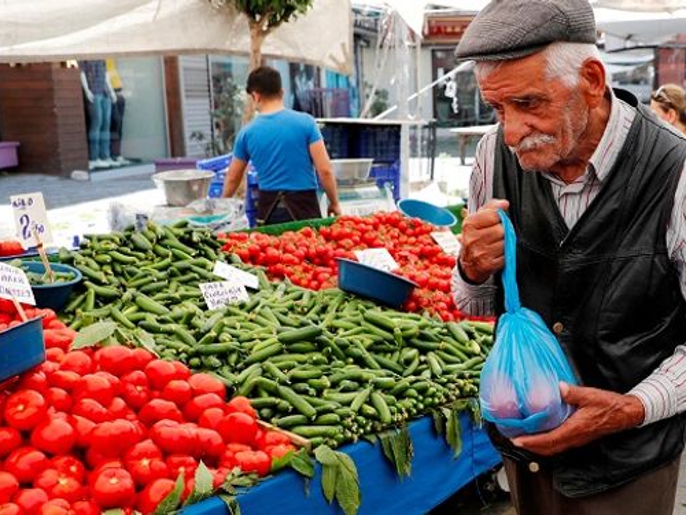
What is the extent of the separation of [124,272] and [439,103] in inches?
1165

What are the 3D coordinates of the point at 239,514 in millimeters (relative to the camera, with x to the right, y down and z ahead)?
(-325, 805, 2658)

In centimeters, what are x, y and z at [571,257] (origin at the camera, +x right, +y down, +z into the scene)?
(51, 0, 193)

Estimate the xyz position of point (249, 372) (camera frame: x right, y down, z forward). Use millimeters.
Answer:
(-378, 464, 3408)

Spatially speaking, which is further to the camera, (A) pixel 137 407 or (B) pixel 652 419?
(A) pixel 137 407

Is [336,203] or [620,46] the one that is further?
[620,46]

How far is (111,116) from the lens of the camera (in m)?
16.9

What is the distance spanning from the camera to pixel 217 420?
2973 mm

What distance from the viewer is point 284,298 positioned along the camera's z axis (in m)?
4.42

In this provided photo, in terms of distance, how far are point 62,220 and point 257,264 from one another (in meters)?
6.97

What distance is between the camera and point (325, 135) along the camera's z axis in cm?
888

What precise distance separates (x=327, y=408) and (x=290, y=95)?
20.5m

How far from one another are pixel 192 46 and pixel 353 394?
356 centimetres

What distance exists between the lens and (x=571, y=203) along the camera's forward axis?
1.97 metres

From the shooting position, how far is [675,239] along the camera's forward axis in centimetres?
183

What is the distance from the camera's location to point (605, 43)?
16525 millimetres

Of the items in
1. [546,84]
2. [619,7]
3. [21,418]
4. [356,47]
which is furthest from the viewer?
[356,47]

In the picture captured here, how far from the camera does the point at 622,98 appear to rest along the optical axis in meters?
2.07

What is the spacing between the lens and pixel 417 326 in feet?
13.4

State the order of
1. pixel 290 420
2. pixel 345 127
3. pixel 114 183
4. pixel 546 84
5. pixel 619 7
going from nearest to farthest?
pixel 546 84 → pixel 290 420 → pixel 345 127 → pixel 619 7 → pixel 114 183

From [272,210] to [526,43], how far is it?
5.46 metres

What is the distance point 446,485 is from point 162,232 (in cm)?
218

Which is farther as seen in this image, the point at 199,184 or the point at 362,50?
the point at 362,50
